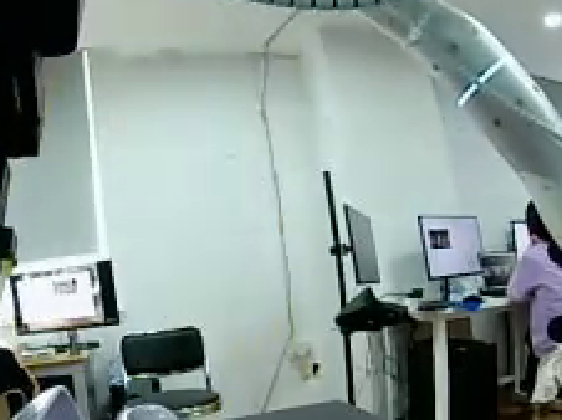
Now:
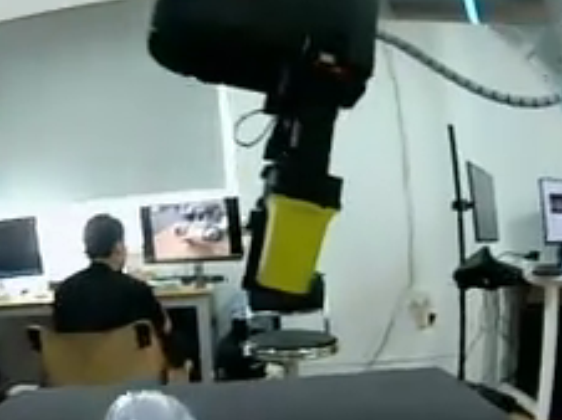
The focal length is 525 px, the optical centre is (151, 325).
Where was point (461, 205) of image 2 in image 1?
[339, 249]
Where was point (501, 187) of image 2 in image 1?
[379, 228]
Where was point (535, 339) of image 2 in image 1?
[426, 374]
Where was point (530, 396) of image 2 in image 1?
out of view
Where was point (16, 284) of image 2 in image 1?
out of view
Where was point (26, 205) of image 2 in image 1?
out of view
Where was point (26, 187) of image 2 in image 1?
out of view
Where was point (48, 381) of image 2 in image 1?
out of view
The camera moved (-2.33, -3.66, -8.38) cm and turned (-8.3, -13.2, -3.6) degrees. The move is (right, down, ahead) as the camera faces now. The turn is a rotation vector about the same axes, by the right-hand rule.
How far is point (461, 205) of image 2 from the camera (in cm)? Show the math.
Match in image 1: (339, 249)
Lens distortion: too large to triangulate
Depth ≈ 198.8 cm
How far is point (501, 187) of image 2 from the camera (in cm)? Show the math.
Match in image 1: (379, 228)
Lens distortion: too large to triangulate
Depth ≈ 237.2 cm
